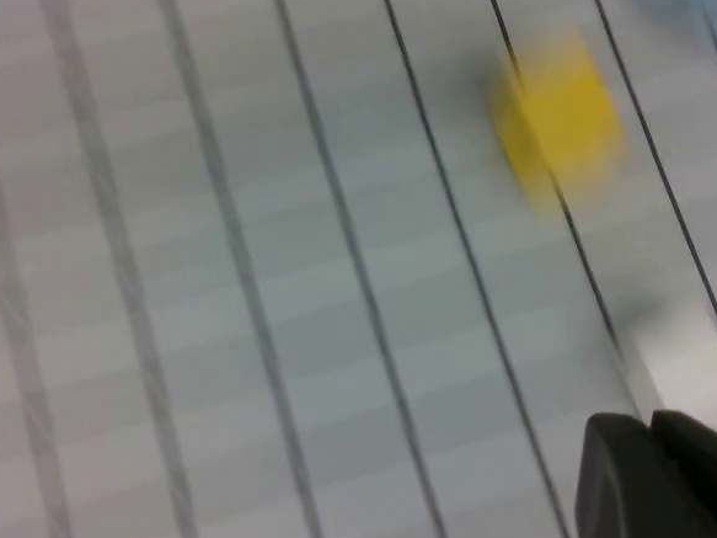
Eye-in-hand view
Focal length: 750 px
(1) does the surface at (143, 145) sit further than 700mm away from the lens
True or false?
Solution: false
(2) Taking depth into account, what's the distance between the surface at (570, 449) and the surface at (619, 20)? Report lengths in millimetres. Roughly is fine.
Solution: 229
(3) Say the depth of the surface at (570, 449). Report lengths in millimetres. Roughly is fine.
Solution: 342
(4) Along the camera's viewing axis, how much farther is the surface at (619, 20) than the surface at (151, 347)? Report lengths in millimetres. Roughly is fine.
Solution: 64
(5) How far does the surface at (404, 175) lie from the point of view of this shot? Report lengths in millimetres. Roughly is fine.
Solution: 374
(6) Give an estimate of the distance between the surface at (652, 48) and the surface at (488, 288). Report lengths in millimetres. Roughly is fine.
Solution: 163
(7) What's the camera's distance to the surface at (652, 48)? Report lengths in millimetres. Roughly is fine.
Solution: 403
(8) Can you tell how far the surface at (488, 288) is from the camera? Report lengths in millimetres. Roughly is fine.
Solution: 361
